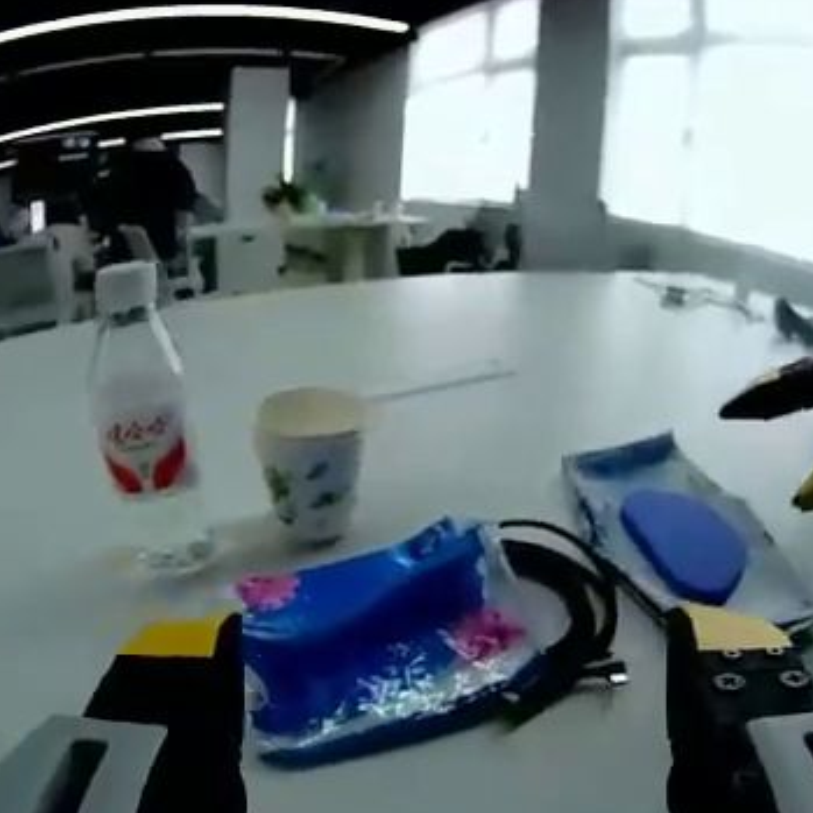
Ignore everything else; how wide is the paper cup at 290,450 in meters?
Answer: 0.055m.
What is the longest dimension of the paper cup at 290,450 in meters?
Answer: 0.097m.
Identify the one closer to the camera: the blue flowered packet at 373,651 or the paper cup at 290,450.
Answer: The blue flowered packet.
